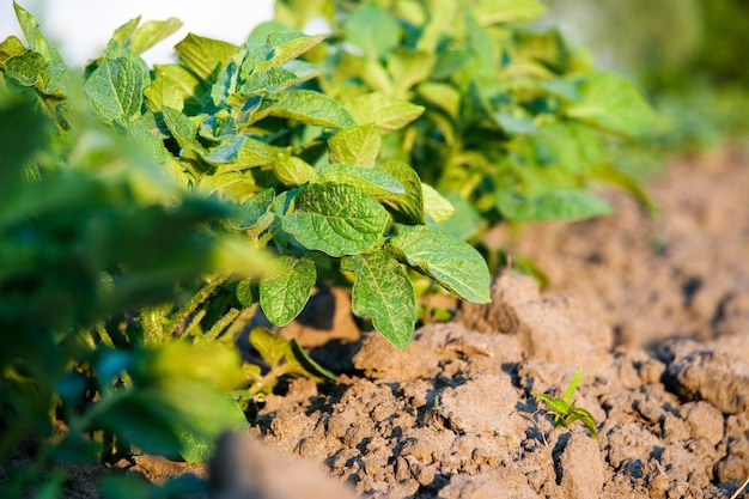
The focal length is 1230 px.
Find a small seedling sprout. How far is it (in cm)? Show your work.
Location: (570, 408)
Edge pixels: (537, 393), (597, 438)
Span in the image = sqrt((597 - 537)^2 + (438 - 393)^2) = 75 px
True span ≈ 4.2 cm
Depth = focal length * true span / span in the image = 1230 * 4.2 / 75 = 68.9 cm
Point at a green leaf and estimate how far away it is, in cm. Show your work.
Location: (550, 205)
Edge pixels: (497, 205), (610, 207)
Span in the image = sqrt((610 - 497)^2 + (207 - 205)^2) = 113 px
True span ≈ 8.2 cm
Depth = focal length * true span / span in the image = 1230 * 8.2 / 113 = 89.3 cm
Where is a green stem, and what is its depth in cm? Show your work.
Location: (194, 303)
Edge pixels: (166, 335), (225, 273)
Span in the image = sqrt((225 - 166)^2 + (335 - 273)^2) = 86 px
True span ≈ 4.5 cm
Depth = focal length * true span / span in the image = 1230 * 4.5 / 86 = 64.4 cm
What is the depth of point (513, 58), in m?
1.020
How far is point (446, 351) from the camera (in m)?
0.759
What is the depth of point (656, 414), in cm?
74.5
